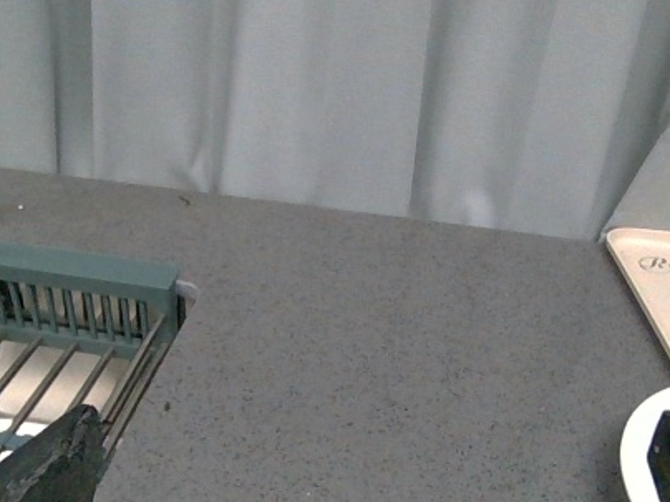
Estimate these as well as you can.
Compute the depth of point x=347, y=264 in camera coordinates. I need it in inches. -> 24.4 in
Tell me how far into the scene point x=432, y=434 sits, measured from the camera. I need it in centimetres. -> 42.9 cm
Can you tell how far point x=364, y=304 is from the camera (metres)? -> 0.565 m
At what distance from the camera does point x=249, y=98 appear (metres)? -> 0.657 m
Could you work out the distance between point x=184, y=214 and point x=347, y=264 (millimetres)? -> 183 mm
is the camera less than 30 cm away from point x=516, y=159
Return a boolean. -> False
